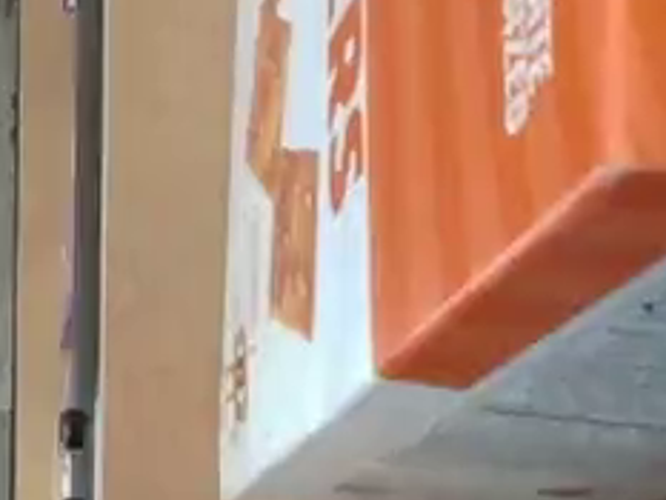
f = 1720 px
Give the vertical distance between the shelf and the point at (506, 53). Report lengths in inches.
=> ~7.3 inches
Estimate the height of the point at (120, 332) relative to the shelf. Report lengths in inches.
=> ~0.0 inches
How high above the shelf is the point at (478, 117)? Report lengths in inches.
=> ~6.9 inches
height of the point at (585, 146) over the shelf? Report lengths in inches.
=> ~8.0 inches
